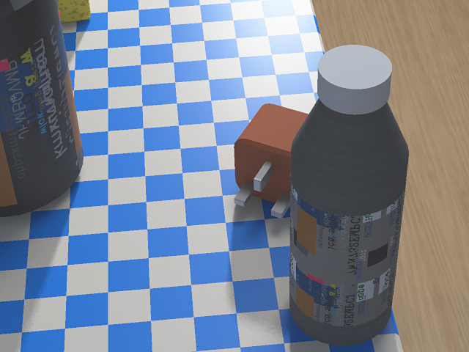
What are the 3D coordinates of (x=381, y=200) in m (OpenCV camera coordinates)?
(0.063, 0.010, 0.443)

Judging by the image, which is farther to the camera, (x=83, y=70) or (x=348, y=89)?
(x=83, y=70)

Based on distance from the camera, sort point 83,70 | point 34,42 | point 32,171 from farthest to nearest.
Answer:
point 83,70, point 32,171, point 34,42

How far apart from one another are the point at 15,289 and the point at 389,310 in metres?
0.192

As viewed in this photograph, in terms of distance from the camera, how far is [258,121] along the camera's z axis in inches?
22.36

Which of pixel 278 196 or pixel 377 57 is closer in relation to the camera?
pixel 377 57

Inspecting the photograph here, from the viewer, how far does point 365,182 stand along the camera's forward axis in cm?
43.4

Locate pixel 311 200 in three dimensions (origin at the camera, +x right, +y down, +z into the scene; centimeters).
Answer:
(3.3, 1.1, 44.8)

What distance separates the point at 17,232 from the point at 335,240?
0.198m

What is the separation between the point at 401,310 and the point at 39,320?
1.196m

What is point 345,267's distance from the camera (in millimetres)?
467

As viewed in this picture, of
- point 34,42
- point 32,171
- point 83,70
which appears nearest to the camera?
point 34,42

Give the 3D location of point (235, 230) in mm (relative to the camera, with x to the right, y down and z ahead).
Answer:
(1, 30, 565)

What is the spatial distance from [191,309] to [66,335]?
0.208 ft

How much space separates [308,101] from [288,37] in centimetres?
6.9

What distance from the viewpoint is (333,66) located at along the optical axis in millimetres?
423

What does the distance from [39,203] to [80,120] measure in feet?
0.272

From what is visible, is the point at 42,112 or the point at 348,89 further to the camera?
the point at 42,112

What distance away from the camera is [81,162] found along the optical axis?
1.954 ft

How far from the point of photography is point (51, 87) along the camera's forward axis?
21.15 inches

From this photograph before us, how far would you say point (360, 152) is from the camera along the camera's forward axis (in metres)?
0.429

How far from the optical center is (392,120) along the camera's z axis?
436mm

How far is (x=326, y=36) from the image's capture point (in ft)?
7.238
